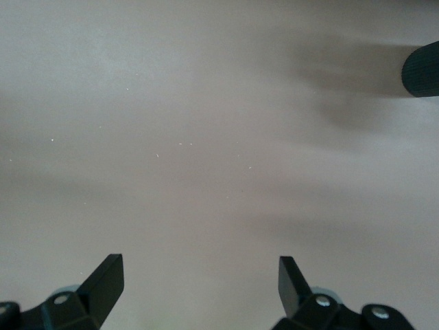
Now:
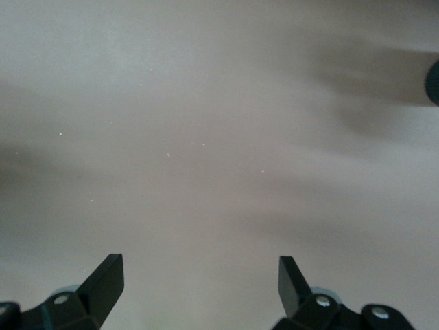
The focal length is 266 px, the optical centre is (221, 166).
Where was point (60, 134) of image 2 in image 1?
[52, 140]
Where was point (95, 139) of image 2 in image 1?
[85, 144]
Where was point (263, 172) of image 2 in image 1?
[250, 168]
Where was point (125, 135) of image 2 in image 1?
[114, 138]
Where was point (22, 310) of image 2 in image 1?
on the gripper
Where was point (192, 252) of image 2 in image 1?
[185, 251]
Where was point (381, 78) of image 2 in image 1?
[359, 72]
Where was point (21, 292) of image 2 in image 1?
[18, 298]
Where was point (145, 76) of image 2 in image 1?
[131, 80]
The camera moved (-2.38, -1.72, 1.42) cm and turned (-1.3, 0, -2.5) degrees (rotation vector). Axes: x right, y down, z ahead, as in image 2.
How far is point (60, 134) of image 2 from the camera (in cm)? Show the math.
In image 1: (52, 140)
Lens distortion: small
Without the rotation = (52, 140) rotated by (1.3, 0, 2.5) degrees = (53, 127)
Parallax in x = 53 − 60 = -7 px, too small to triangulate
Estimated depth ≈ 52.6 cm
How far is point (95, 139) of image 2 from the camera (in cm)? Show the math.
In image 1: (85, 144)
Lens distortion: small
Without the rotation = (85, 144) rotated by (1.3, 0, 2.5) degrees = (86, 132)
Parallax in x = 86 − 95 = -9 px, too small to triangulate
Estimated depth ≈ 52.8 cm
